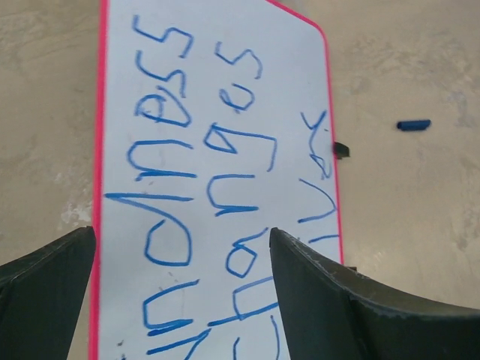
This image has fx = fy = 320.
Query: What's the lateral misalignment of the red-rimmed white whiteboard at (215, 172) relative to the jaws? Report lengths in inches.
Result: 1.0 in right
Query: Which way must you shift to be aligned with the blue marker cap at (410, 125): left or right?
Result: right
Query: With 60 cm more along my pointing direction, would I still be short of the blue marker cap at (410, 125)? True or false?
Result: false
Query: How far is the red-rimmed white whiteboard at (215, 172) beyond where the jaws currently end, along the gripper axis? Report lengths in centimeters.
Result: roughly 12.2 cm
